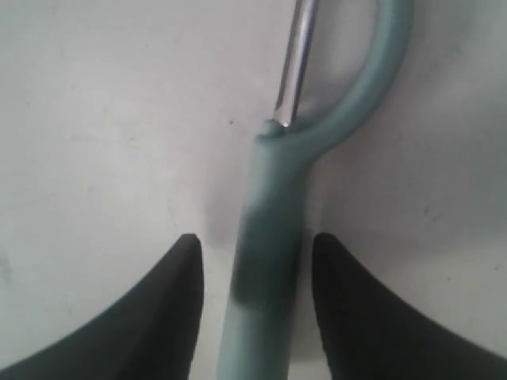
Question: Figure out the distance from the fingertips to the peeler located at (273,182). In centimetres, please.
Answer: 3.2

